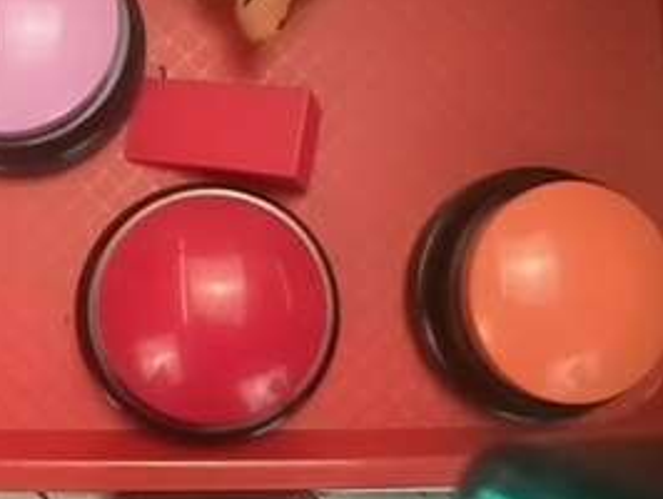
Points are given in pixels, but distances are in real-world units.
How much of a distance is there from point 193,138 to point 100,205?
40mm

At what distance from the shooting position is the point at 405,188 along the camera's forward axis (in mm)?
304

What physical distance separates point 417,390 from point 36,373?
0.437 ft

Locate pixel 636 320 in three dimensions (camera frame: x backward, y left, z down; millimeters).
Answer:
(-278, -95, 22)

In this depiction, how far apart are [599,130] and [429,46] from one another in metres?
0.070

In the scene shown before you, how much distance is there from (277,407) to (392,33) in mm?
141

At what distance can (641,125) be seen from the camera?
0.329m

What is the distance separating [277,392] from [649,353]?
0.118m

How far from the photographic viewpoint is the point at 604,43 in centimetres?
32.8

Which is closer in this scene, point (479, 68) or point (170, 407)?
point (170, 407)

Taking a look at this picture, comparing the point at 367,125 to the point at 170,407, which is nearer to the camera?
the point at 170,407

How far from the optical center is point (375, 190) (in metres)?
0.301

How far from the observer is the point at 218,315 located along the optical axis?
9.85 inches

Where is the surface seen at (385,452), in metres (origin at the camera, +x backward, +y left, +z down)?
(-0.285, -0.019, 0.069)

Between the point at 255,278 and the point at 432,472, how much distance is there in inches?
3.69

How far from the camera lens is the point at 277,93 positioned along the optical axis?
0.274 metres

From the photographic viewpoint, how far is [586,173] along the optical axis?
0.321m

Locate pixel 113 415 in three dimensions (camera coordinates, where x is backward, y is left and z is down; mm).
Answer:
(-274, 73, 57)

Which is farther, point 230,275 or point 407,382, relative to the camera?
point 407,382

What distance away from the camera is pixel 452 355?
0.285 metres

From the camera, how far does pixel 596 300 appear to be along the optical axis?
275 mm
